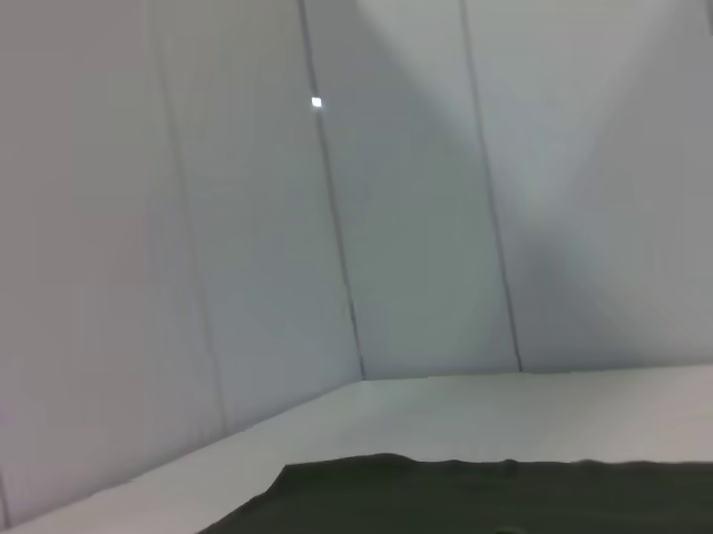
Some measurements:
Say the depth of the spot at pixel (359, 209). Report lengths in mm. Tell me briefly.
Answer: Roughly 1426 mm from the viewpoint.
From where this photo was taken, how far away is the spot at pixel (163, 467)? Report lengths in mm. Tell me briefly.
Answer: Roughly 1058 mm from the viewpoint.
Depth of the spot at pixel (417, 295) from the viewer? Report lengths in mm. Tell me briefly.
Answer: Around 1368 mm.
Does the camera see the spot at pixel (71, 206) from a shorter distance than the spot at pixel (244, 325)? Answer yes or no.
Answer: yes
At what distance from the camera does the spot at pixel (193, 475) appear? Report lengths in mm. Answer in a sentence.
Answer: It's roughly 983 mm from the lens.
So how far away from us is the spot at pixel (583, 387) in this picture? Report lengths in mm. Answer in a sentence.
Answer: The depth is 1076 mm.
